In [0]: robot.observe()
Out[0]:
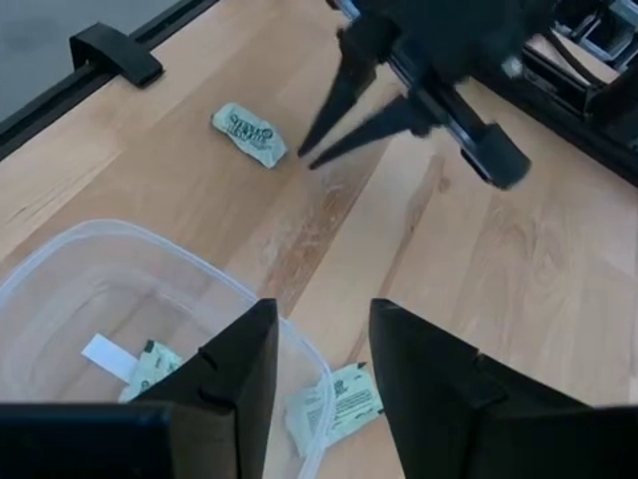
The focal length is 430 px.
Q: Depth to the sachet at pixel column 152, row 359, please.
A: ~0.203 metres
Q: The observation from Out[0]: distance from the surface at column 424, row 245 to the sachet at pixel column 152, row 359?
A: ~0.194 metres
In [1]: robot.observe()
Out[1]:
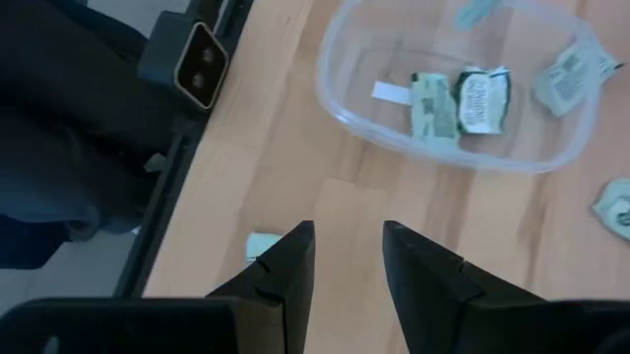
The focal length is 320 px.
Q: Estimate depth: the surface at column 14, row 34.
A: ~0.451 metres
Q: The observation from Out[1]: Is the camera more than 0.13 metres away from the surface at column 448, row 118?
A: Yes
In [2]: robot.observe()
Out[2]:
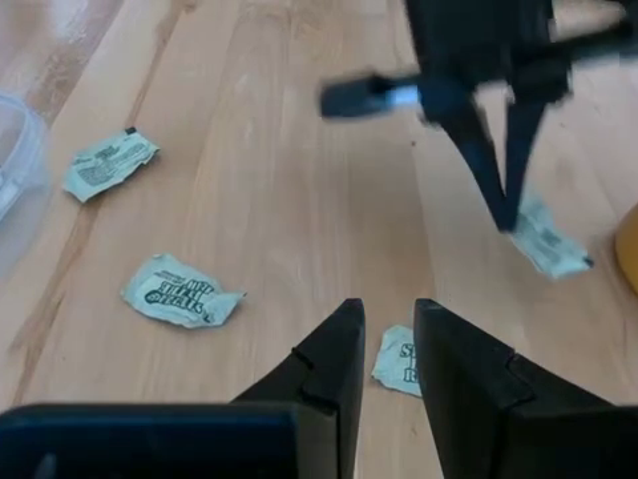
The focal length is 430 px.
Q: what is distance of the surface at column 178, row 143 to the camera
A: ~0.276 metres
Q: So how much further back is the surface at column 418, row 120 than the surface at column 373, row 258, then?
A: ~0.078 metres
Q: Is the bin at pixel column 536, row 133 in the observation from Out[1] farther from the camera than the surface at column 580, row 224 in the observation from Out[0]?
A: No
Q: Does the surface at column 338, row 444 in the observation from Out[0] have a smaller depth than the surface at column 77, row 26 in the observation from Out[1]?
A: Yes
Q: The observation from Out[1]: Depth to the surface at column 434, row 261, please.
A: ~0.075 metres
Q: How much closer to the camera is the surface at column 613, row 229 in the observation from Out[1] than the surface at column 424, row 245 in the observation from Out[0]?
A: 0.119 metres
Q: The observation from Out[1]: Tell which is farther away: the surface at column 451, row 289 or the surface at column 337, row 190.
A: The surface at column 337, row 190
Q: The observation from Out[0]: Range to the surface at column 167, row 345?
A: ~0.211 metres
